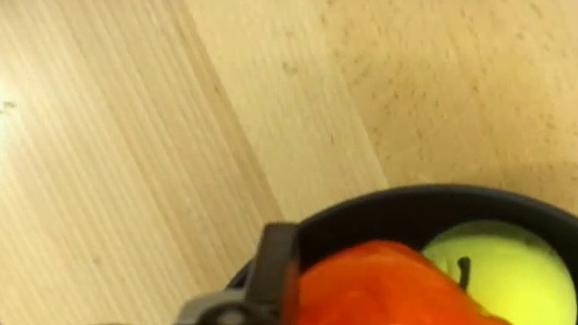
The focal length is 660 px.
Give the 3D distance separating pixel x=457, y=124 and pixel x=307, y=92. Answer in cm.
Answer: Roughly 6.2 cm in a straight line.
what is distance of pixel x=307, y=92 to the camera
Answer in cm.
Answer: 27.4 cm or so.
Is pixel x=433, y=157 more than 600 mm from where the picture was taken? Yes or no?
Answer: no
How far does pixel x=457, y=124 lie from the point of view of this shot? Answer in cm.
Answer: Roughly 26.4 cm.
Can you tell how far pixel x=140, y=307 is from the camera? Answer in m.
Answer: Around 0.294 m.
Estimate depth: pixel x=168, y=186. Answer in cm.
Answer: Roughly 28.6 cm.
